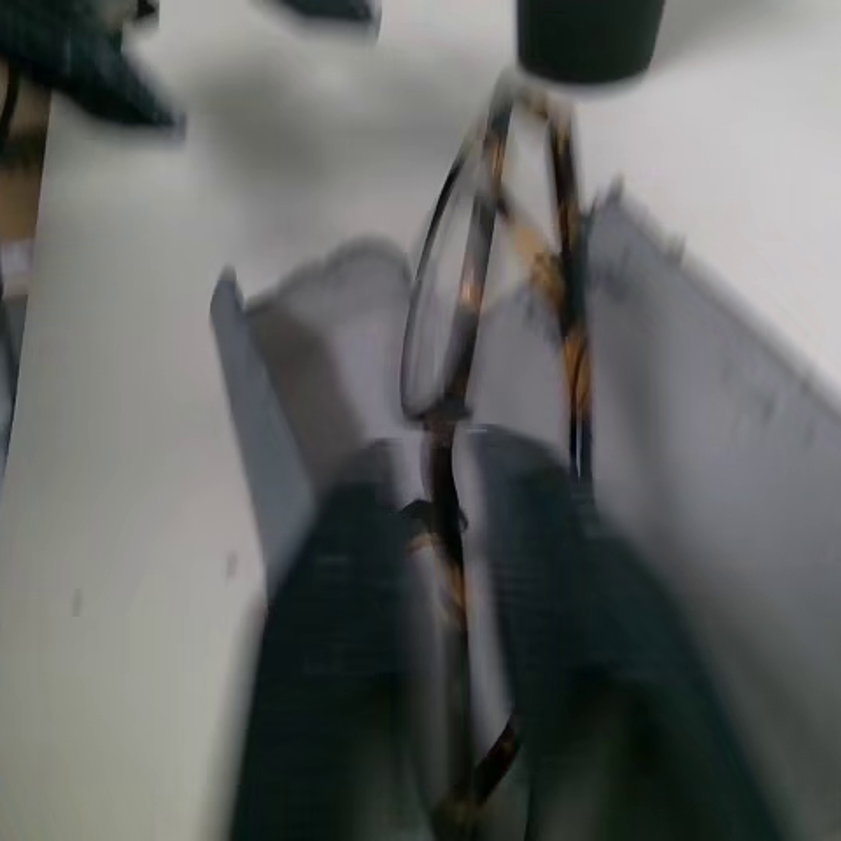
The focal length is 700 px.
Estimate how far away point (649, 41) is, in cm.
28.6
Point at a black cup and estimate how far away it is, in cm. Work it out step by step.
Position in the image: (579, 42)
Opposite edges: (519, 42), (654, 42)
Size in pixels = 654 - 519 = 135 px
Real size ≈ 5.5 cm
Depth = focal length · real size / size in pixels = 700 · 5.5 / 135 = 28.5 cm
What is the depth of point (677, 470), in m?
0.150
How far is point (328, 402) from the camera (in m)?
0.184
